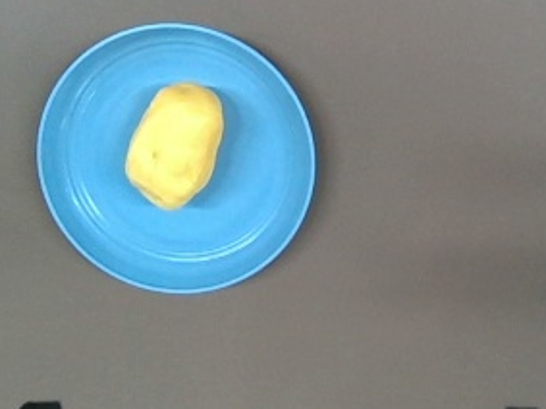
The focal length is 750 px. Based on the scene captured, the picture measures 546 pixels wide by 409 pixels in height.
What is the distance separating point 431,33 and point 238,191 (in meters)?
0.18

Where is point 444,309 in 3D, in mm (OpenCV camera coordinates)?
(133, 81, 574)

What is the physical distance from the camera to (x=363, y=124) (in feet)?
1.77

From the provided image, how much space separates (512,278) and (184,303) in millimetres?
252

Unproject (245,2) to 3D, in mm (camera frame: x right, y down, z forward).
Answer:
(-18, -143, 523)

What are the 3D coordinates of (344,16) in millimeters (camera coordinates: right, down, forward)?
(51, -134, 519)

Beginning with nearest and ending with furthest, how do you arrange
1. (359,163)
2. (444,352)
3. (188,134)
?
1. (188,134)
2. (359,163)
3. (444,352)

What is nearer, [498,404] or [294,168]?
[294,168]

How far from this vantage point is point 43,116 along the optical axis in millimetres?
536

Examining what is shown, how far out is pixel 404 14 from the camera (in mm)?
515

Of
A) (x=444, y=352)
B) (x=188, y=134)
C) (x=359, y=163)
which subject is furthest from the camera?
(x=444, y=352)

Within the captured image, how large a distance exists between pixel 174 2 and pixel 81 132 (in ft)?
0.38

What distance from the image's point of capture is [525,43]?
0.51 meters

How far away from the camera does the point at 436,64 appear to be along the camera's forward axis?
52.3 cm

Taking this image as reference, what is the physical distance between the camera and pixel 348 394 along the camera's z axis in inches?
23.63

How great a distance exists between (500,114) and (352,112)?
4.26 inches

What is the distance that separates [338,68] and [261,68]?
0.184 feet

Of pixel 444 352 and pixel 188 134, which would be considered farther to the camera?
pixel 444 352

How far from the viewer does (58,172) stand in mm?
558

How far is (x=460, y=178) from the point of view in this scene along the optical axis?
0.54 meters

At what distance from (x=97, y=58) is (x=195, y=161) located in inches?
4.04

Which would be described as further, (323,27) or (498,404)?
(498,404)

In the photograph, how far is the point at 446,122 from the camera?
0.53 metres
